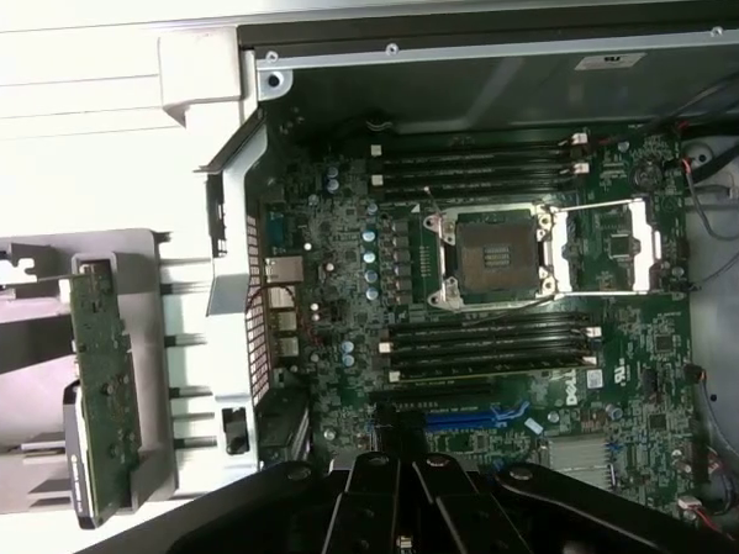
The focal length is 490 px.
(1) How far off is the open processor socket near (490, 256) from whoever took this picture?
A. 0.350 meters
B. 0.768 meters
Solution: A
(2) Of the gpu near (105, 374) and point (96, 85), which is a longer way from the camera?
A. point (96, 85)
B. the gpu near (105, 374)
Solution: A
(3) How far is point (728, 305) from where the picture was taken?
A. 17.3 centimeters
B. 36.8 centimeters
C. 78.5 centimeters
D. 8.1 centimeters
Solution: B
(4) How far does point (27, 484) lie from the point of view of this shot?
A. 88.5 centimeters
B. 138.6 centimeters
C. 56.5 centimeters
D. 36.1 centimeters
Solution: D
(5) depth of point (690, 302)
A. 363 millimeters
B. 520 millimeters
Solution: A
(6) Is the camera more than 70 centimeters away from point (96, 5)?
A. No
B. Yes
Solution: A
